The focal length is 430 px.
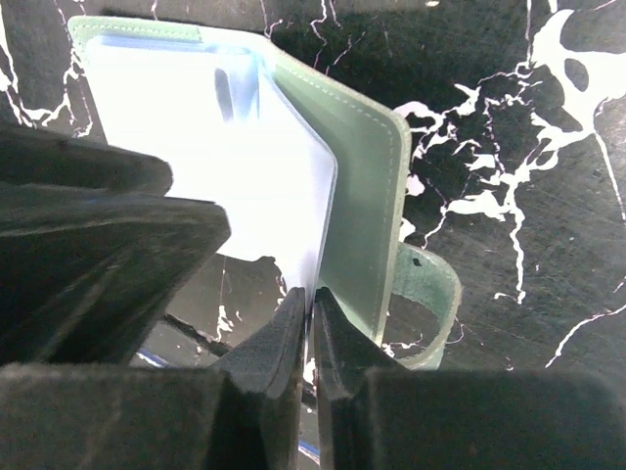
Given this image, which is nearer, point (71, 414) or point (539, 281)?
point (71, 414)

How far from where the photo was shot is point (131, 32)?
0.517 ft

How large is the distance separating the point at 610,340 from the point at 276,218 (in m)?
0.139

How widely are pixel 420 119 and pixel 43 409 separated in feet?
0.426

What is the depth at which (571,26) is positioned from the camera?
106 mm

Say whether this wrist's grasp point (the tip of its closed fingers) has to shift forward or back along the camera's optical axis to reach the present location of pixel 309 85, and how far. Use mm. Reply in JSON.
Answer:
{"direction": "back", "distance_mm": 26}

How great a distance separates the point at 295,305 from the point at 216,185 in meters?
0.081

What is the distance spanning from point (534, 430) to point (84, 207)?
85mm

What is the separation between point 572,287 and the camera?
0.152 metres

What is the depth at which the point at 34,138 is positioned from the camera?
108 millimetres

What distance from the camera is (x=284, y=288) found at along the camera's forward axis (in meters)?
0.226

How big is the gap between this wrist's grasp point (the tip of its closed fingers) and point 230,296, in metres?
0.117

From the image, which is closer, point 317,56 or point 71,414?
point 71,414

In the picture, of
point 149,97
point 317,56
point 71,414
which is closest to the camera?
point 71,414

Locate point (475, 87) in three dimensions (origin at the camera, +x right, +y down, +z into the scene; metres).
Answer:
(0.048, -0.043, 0.125)

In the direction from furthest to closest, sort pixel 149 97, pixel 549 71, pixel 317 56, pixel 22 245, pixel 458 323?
pixel 458 323, pixel 149 97, pixel 317 56, pixel 549 71, pixel 22 245

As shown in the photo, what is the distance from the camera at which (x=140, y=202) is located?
0.323 ft

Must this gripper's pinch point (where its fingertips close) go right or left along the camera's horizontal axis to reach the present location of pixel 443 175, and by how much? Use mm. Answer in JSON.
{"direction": "right", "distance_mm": 47}

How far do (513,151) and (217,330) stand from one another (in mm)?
223

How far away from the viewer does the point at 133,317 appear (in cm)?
11.0

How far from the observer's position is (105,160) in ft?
0.409

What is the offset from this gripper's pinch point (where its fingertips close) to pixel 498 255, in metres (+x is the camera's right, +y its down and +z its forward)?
(0.071, -0.013, 0.008)

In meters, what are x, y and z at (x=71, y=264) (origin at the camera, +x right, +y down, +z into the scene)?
(-0.051, 0.006, 0.089)

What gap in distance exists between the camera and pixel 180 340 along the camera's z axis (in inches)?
13.13

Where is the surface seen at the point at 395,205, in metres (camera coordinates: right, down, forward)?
(0.023, -0.008, 0.117)

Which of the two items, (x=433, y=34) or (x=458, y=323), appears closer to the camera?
(x=433, y=34)

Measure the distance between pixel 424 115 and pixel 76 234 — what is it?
10.5 centimetres
